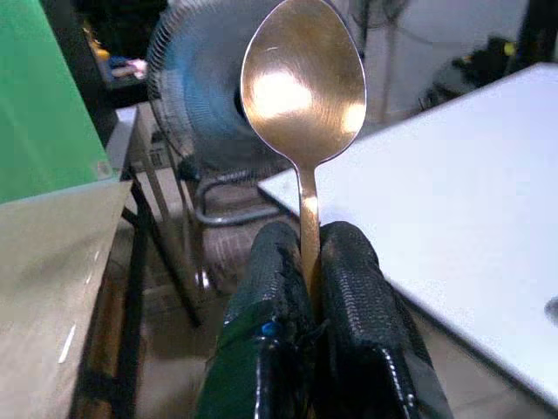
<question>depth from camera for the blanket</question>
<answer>This photo doesn't show any blanket.</answer>
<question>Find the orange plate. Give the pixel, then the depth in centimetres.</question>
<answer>I don't see an orange plate.</answer>
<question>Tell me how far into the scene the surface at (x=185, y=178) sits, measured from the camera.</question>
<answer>about 89 centimetres</answer>
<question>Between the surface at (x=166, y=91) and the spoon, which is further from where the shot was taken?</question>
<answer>the surface at (x=166, y=91)</answer>
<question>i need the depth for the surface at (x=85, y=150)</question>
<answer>about 49 centimetres</answer>
